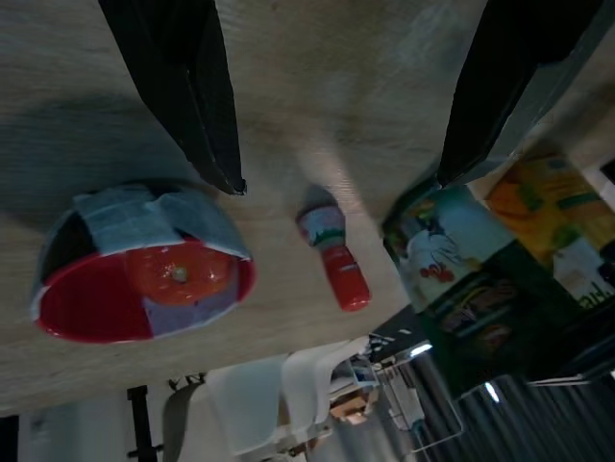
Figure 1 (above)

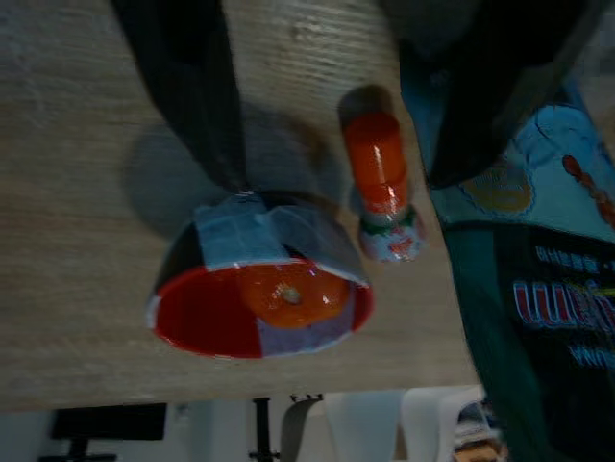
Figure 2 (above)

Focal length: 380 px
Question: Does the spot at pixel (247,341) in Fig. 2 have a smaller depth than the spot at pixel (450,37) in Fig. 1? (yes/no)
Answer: no

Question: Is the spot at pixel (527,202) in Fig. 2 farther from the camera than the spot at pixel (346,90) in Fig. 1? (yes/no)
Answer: no

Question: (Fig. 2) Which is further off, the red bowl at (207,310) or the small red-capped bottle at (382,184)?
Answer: the red bowl

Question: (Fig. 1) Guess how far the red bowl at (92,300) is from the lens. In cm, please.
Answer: 25.1 cm

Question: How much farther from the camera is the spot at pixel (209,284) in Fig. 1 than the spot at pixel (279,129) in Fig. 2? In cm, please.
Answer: 6.1 cm

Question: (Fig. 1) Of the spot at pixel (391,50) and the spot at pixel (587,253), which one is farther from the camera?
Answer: the spot at pixel (587,253)

